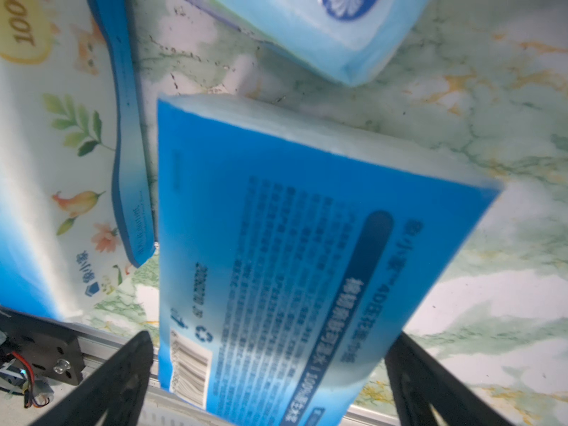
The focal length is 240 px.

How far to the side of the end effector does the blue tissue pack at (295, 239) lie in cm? right: 0.8 cm
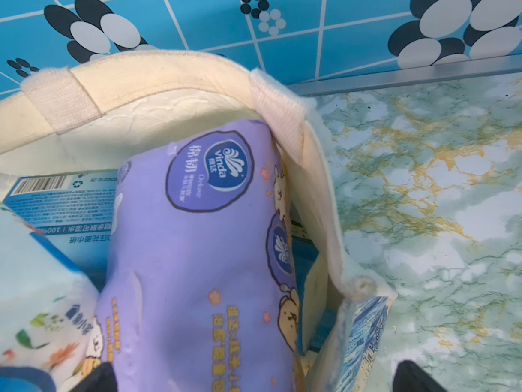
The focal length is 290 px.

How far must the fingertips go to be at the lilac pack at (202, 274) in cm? 4.0 cm
